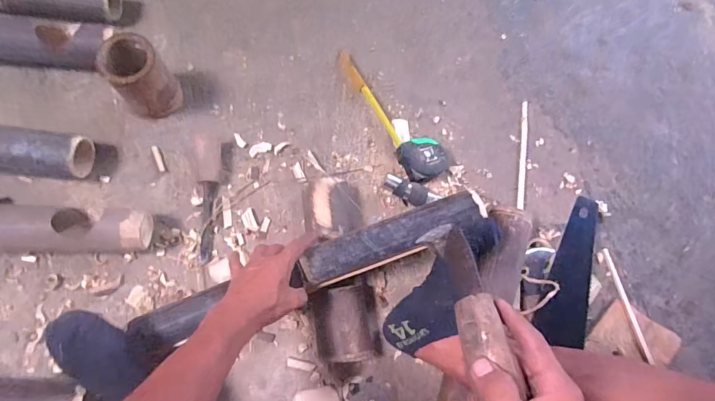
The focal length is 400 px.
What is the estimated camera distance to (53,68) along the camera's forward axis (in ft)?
2.233

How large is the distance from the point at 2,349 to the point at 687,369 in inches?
42.42

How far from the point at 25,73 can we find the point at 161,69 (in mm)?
258

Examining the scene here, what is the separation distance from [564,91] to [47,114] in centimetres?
98.3

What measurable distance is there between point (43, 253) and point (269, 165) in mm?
363

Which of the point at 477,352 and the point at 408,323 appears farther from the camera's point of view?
the point at 408,323

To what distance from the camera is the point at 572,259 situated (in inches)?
25.65

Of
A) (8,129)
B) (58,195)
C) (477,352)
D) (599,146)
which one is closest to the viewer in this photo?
(477,352)

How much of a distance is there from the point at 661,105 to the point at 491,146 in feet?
1.355

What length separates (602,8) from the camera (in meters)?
0.926

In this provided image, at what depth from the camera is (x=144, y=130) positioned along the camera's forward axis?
68.0 centimetres

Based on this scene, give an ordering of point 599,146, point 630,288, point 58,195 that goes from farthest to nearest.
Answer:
1. point 599,146
2. point 630,288
3. point 58,195

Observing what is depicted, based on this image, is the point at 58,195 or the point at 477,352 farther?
the point at 58,195

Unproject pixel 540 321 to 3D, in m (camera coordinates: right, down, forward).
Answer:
(0.296, 0.196, 0.639)

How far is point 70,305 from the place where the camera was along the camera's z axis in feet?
1.913

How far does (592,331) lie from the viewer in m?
0.653

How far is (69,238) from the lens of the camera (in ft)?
1.898

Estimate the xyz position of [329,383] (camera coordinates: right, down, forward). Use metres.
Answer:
(-0.042, 0.278, 0.600)

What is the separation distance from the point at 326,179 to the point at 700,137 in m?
0.823

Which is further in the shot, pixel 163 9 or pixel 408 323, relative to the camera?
pixel 163 9

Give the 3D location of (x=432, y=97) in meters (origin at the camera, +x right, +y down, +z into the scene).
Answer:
(0.151, -0.206, 0.794)

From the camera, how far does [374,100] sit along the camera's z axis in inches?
28.85

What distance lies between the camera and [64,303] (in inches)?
22.97
